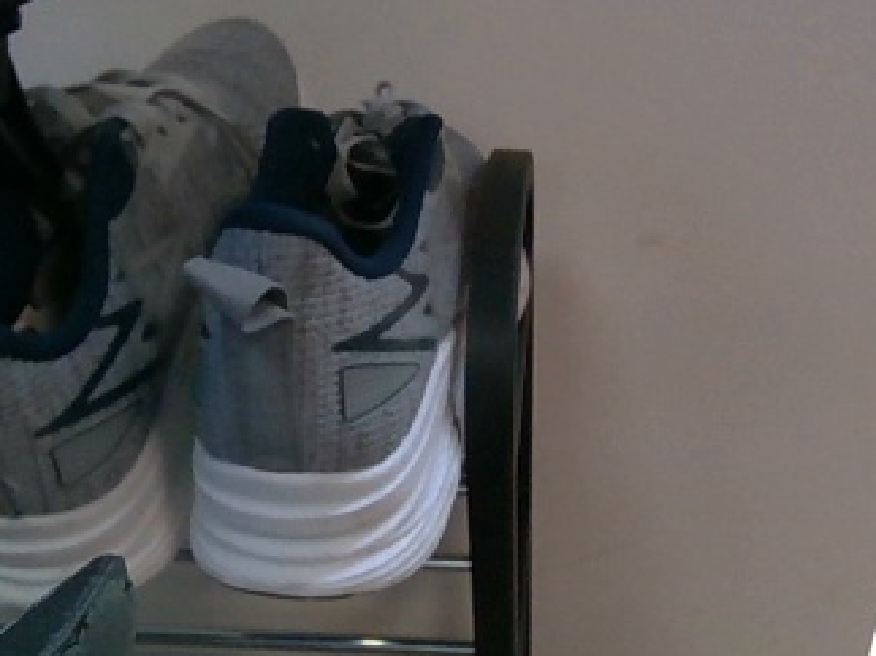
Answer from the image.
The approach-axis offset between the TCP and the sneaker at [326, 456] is 16.0 cm.
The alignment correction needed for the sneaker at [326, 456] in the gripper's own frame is 5.3 cm left and 9.8 cm down.
